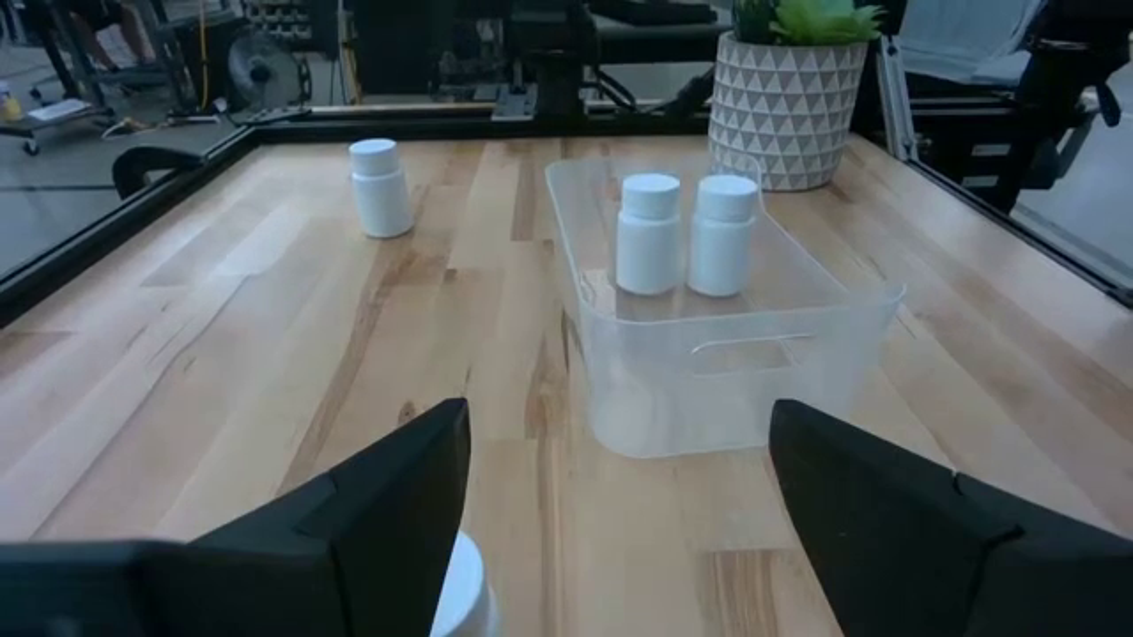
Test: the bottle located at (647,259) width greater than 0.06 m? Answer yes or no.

No.

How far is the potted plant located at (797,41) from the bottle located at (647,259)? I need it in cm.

34.4

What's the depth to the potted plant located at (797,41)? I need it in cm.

57.0

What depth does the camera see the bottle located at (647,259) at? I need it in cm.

39.6

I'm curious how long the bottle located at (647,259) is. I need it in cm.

8.5

